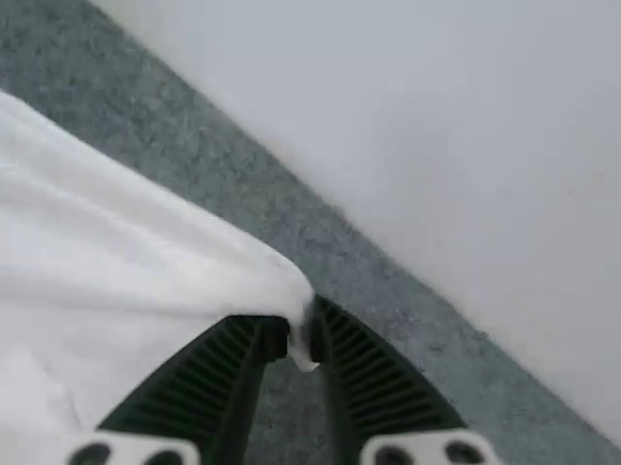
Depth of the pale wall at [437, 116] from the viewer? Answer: Approx. 0.224 metres
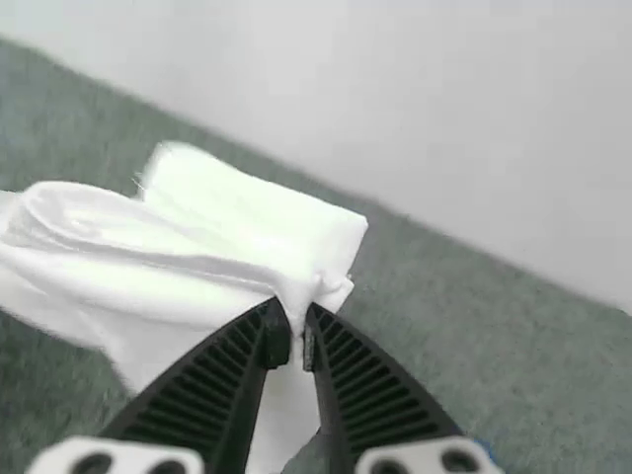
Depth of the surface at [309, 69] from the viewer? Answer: Approx. 0.436 metres
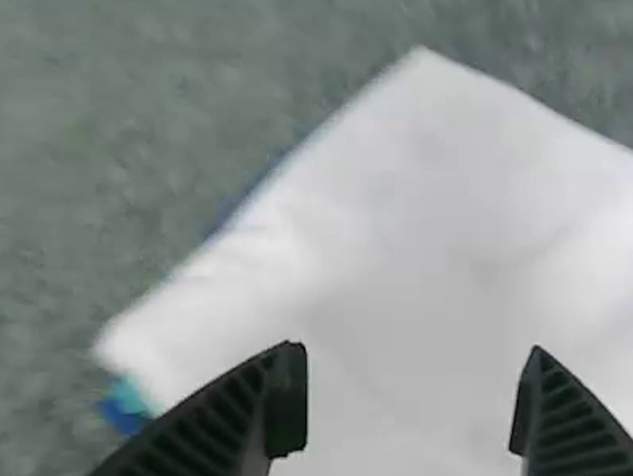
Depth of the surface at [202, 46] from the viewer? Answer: Approx. 0.340 metres
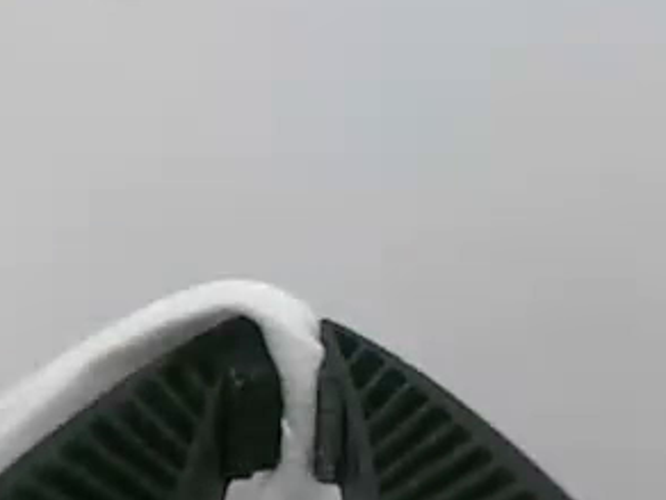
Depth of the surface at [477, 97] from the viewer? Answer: Approx. 0.553 metres
